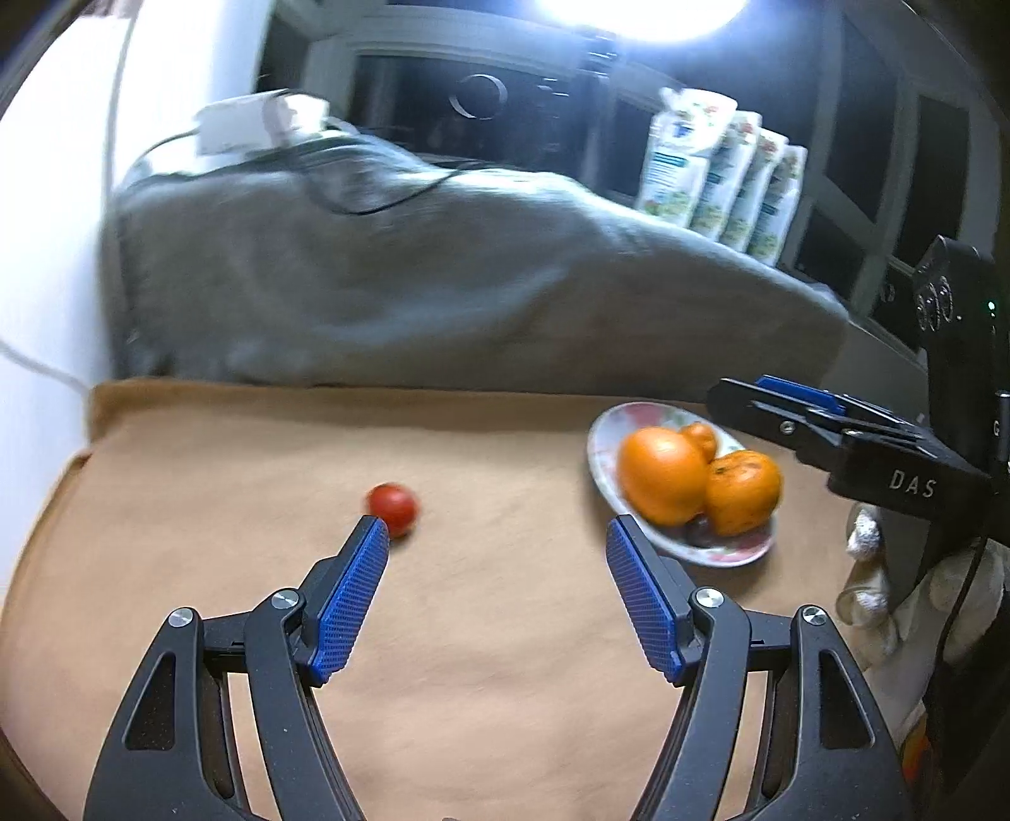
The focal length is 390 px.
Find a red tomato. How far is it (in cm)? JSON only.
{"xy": [391, 503], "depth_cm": 22.0}
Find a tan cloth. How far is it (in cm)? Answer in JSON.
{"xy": [499, 688], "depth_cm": 16.6}
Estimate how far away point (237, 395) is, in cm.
27.5
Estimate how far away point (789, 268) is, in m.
1.11
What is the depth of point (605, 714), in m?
0.16
